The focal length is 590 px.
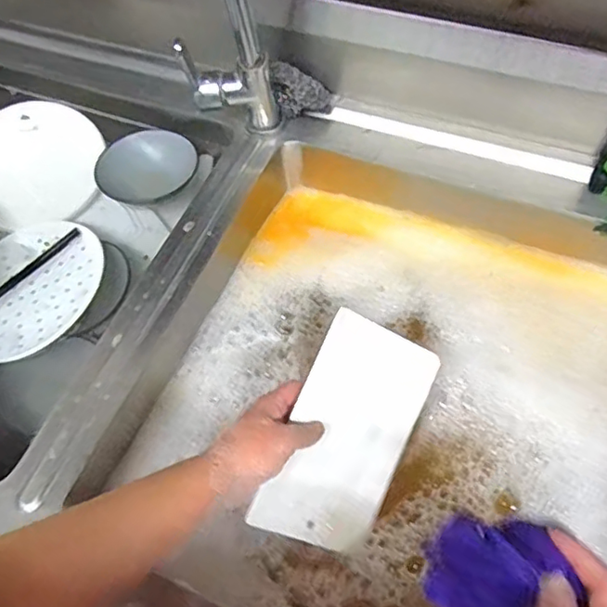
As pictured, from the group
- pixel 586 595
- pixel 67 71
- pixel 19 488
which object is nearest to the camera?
pixel 586 595

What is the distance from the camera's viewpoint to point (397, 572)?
56.8 centimetres

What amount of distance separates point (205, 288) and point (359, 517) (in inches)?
11.62

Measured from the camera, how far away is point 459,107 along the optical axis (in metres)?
0.729

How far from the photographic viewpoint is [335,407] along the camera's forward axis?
0.572m

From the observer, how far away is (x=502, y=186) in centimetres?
72.7

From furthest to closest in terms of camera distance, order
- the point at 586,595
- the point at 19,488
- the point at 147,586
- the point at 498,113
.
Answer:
the point at 498,113 → the point at 19,488 → the point at 147,586 → the point at 586,595

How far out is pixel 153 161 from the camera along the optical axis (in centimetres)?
78.8

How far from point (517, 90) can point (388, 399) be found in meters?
0.392

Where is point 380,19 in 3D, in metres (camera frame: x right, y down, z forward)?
(0.089, -0.326, 0.679)

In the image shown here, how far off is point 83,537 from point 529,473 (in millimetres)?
423

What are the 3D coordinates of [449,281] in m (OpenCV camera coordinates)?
(0.177, -0.026, 0.716)

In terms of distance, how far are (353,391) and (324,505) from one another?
0.115 metres

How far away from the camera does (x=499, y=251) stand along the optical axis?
73.9 centimetres

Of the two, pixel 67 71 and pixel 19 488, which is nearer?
pixel 19 488

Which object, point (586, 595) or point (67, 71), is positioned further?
point (67, 71)

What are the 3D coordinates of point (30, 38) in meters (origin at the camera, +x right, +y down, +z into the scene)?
(-0.411, -0.398, 0.888)

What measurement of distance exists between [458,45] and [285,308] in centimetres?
35.4

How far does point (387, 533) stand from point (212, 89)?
530mm

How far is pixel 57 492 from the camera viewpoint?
53.8cm

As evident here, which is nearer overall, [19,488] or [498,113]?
[19,488]

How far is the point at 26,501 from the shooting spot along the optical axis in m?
0.537

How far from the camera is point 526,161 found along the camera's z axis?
28.07 inches
